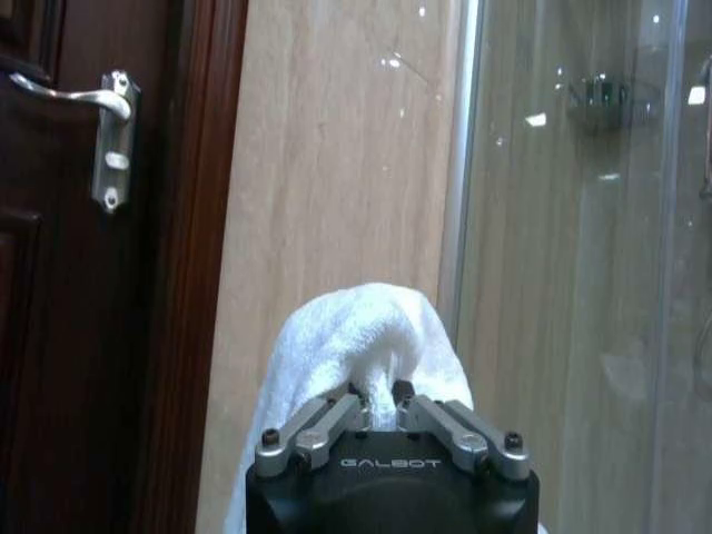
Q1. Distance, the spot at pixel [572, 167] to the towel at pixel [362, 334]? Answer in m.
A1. Somewhere around 0.644 meters.

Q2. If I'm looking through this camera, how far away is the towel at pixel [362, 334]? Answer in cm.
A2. The towel at pixel [362, 334] sits about 18.4 centimeters away.

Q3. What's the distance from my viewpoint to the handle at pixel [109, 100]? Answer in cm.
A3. About 46.3 centimeters from the camera.

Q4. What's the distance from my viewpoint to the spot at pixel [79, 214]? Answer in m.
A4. Depth: 0.485 meters.

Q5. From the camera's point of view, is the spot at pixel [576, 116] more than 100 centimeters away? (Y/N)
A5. N

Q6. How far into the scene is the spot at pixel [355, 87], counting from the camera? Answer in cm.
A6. Around 65.1 centimeters.

